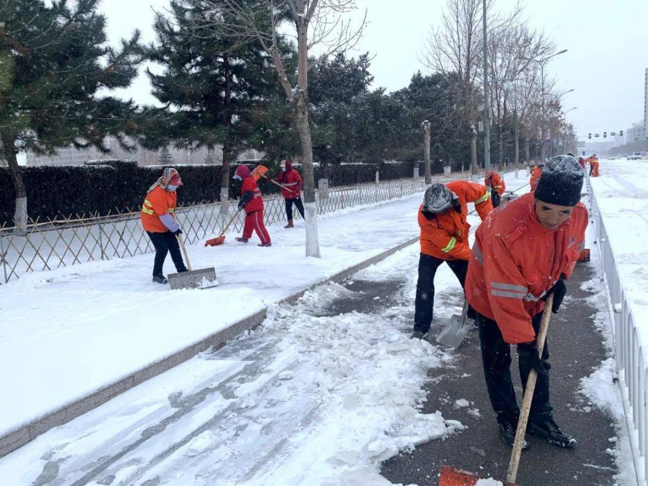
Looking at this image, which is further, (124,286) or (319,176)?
(319,176)

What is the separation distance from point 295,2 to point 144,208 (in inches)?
175

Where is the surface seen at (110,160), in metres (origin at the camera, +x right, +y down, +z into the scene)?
(-6.62, -2.56, 16.04)

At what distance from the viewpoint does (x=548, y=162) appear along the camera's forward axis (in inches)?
131

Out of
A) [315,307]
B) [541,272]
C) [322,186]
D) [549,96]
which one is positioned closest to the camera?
[541,272]

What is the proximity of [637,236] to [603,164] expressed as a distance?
66526 millimetres

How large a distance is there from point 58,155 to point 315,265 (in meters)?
6.82

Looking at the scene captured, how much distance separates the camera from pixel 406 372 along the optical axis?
4108 mm

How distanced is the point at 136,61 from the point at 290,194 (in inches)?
184

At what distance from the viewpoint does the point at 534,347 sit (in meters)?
2.78

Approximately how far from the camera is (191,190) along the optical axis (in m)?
18.3

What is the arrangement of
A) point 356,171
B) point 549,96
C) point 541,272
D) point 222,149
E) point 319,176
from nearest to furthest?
point 541,272 < point 222,149 < point 319,176 < point 356,171 < point 549,96

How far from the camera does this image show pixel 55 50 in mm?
10338

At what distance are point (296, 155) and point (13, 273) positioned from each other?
995cm

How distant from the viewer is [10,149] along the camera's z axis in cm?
1011

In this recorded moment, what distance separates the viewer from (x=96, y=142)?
38.1 feet

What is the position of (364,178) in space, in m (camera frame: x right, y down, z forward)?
(2.49, -4.02, 32.06)

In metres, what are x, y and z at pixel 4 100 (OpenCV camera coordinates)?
(-5.31, -2.37, 8.59)

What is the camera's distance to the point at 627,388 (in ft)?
11.0

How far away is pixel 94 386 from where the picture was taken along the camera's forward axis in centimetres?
369

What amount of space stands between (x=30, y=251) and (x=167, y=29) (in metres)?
7.41

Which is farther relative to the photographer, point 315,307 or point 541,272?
point 315,307

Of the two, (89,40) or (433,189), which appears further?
(89,40)
